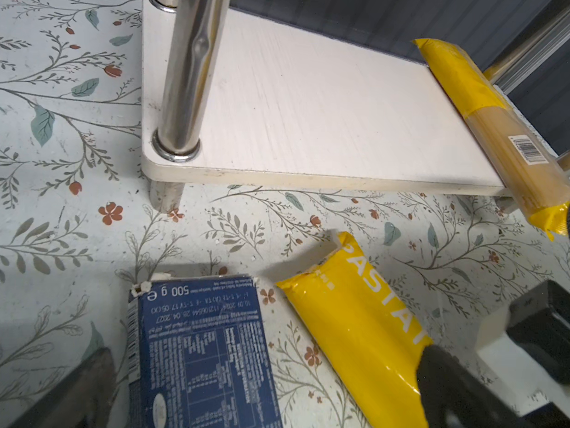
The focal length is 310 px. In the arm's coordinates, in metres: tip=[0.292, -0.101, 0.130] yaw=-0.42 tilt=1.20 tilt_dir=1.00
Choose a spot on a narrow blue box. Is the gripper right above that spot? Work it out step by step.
Narrow blue box: pixel (208, 370)
Where the gripper would land: (207, 401)
Error right in the image ~ -0.001 m
Error up in the image ~ 0.013 m
Image right, in the arm's axes = (cos(yaw), sin(yaw)) = (cos(-0.42), sin(-0.42)) = (0.913, -0.408)
Image up, in the arm's axes = (-sin(yaw), cos(yaw)) = (0.408, 0.913)
Move = error right * image right + error up * image up = -0.001 * (0.913, -0.408) + 0.013 * (0.408, 0.913) = (0.004, 0.012) m
Goal = tip + move = (0.292, -0.101) + (0.004, 0.012) = (0.296, -0.089) m
Distance to move = sqrt(0.004**2 + 0.012**2) = 0.013 m
Lined up (within 0.02 m)? 0.013 < 0.02, so yes
